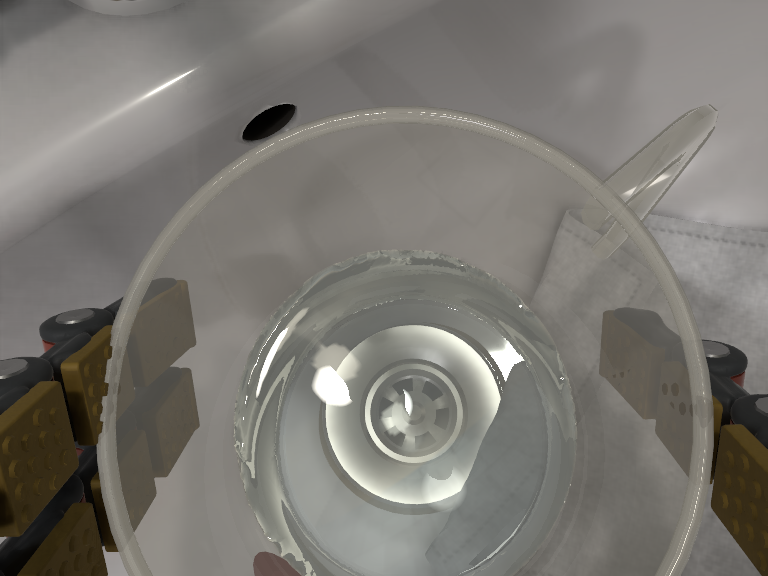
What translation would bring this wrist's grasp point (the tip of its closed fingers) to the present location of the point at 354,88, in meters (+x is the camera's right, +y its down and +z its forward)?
(-0.011, -0.073, 0.010)

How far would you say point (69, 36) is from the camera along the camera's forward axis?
0.156 metres

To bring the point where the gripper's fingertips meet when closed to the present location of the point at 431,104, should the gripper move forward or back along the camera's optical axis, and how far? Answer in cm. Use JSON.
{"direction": "forward", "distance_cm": 3.3}

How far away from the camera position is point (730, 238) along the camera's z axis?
0.237 meters

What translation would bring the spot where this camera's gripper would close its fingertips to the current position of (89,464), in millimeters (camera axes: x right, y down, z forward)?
(-64, 18, -33)

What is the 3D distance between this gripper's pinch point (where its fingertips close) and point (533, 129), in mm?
108

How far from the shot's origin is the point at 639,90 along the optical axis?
0.738 ft

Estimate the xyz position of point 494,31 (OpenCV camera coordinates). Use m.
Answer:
(0.032, -0.074, 0.187)

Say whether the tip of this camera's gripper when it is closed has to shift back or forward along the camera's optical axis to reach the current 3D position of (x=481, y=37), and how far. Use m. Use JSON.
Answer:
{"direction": "forward", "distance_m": 0.019}

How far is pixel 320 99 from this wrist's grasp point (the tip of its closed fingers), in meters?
0.072

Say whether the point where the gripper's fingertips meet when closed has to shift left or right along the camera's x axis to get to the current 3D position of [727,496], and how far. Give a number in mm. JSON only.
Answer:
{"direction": "right", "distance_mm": 58}

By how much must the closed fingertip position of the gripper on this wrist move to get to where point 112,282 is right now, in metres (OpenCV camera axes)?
(-0.080, -0.020, 0.018)

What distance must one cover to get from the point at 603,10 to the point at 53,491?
191 millimetres

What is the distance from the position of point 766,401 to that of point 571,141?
0.139m

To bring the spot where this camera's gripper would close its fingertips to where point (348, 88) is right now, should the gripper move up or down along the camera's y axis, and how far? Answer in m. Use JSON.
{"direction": "up", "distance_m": 0.073}

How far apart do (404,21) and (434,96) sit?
0.035 metres

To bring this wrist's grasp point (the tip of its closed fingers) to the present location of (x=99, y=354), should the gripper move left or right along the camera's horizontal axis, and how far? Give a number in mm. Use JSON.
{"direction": "left", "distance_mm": 60}

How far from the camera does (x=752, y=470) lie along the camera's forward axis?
10.6cm

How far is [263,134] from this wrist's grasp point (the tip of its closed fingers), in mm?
71

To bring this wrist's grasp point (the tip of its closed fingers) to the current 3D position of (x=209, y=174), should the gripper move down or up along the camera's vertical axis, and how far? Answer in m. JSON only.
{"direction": "up", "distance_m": 0.049}
